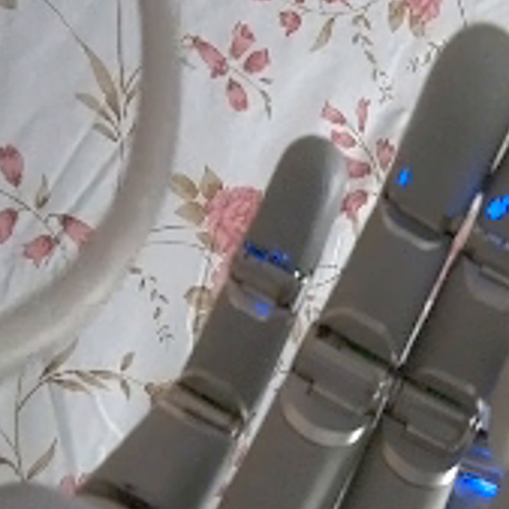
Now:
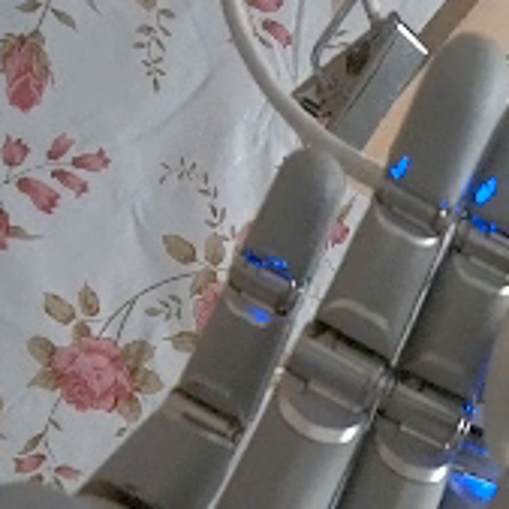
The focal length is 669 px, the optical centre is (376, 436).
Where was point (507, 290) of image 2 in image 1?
moved
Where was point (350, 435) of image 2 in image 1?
moved
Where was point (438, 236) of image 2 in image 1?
moved
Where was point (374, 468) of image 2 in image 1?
moved
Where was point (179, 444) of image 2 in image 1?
on the gripper
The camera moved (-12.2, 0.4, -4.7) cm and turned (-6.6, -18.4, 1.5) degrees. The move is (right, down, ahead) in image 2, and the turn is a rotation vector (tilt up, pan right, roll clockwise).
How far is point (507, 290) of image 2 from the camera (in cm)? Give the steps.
In image 1: it moved, so can't triangulate
Depth ≈ 11.4 cm
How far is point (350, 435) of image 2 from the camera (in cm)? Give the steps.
In image 1: it moved, so can't triangulate
Depth ≈ 11.3 cm
